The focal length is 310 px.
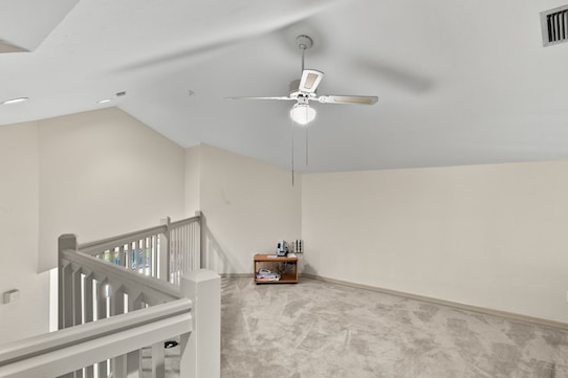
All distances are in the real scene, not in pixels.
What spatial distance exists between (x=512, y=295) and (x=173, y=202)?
5314 millimetres

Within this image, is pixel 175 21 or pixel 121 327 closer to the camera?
pixel 121 327

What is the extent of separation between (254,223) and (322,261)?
1.35 metres

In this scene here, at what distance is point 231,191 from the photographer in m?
5.55

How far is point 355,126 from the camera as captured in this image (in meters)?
3.53

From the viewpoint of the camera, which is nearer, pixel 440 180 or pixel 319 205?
pixel 440 180

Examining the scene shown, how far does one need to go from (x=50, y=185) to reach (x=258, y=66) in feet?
11.5

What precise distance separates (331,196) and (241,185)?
159 centimetres

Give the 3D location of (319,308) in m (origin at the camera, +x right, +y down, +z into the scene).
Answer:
(0.44, 1.50, 3.90)

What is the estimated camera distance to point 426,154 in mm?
3773

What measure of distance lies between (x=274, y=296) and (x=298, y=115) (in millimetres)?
2841

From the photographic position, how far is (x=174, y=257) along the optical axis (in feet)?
13.7

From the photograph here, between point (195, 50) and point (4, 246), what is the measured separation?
3.24 meters

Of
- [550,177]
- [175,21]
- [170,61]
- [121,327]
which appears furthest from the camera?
[550,177]

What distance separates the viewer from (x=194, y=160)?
5702mm

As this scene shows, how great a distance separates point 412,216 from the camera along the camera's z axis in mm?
4305

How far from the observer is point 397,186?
4448mm

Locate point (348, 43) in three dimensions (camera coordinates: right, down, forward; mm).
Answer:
(481, -1080, 2338)

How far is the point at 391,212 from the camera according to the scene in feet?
14.8

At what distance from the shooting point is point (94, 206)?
4907mm

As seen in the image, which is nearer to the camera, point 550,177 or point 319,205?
point 550,177

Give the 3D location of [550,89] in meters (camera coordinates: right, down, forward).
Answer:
(1.99, -0.74, 2.29)

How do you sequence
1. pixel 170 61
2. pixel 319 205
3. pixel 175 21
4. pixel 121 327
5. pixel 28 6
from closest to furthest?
pixel 121 327 < pixel 28 6 < pixel 175 21 < pixel 170 61 < pixel 319 205
